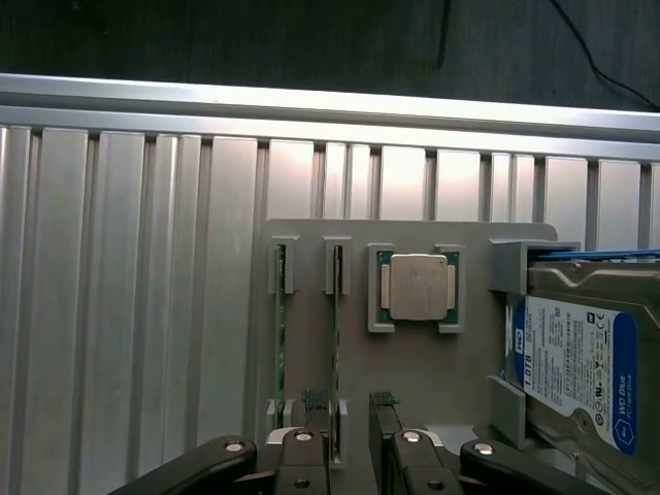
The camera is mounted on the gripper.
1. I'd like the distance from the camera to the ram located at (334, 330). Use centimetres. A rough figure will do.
27 centimetres
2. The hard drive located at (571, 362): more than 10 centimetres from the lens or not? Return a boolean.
True
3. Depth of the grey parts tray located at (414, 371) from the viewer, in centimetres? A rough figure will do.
28 centimetres
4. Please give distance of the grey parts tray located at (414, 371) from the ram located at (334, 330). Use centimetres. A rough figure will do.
6 centimetres
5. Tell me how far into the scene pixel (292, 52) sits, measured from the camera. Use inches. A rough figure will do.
45 inches
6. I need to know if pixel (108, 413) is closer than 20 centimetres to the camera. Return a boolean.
False
